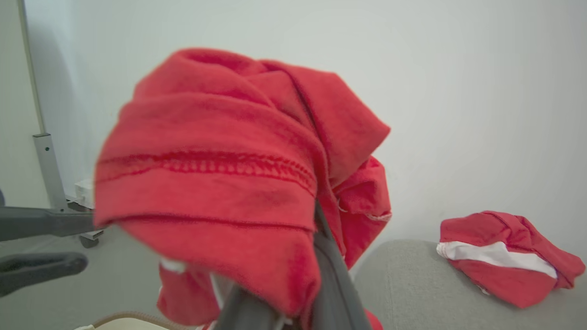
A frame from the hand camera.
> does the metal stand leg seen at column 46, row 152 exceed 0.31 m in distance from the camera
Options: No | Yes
Yes
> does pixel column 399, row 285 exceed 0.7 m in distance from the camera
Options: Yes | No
No
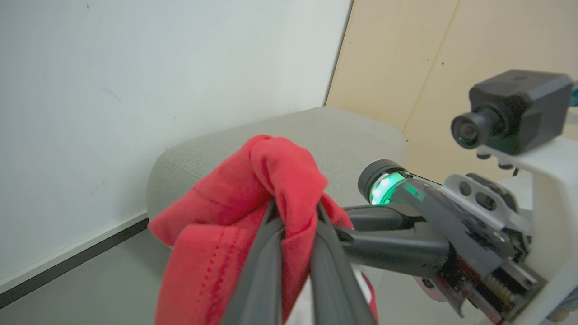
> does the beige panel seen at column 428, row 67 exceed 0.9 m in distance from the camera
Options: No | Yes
Yes
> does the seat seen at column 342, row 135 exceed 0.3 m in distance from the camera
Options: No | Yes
Yes
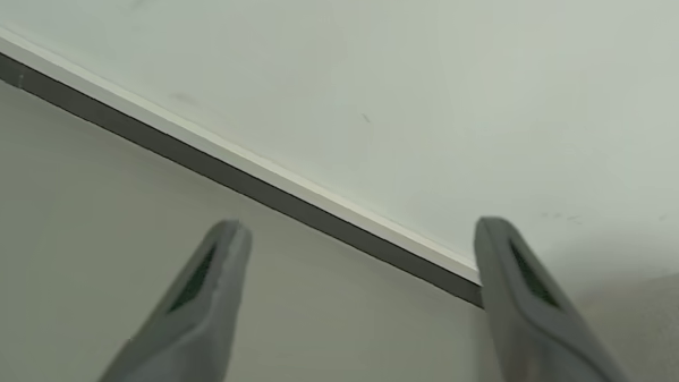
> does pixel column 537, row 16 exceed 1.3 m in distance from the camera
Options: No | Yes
No
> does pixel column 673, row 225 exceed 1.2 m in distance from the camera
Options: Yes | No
No
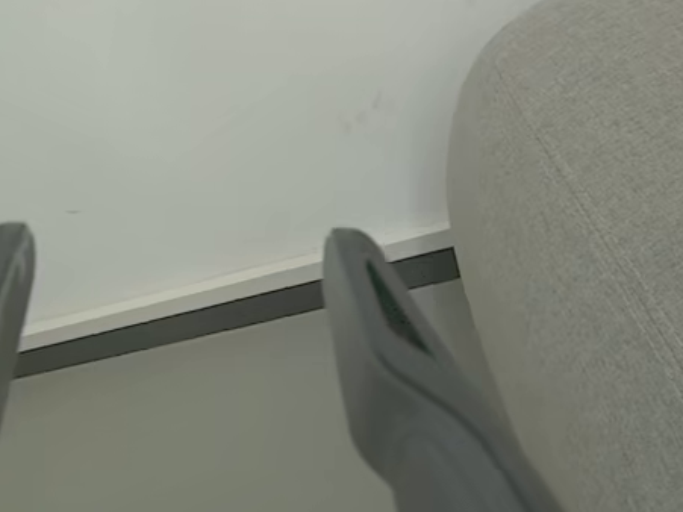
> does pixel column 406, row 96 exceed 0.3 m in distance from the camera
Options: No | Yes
Yes
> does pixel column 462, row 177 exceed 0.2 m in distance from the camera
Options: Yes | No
Yes
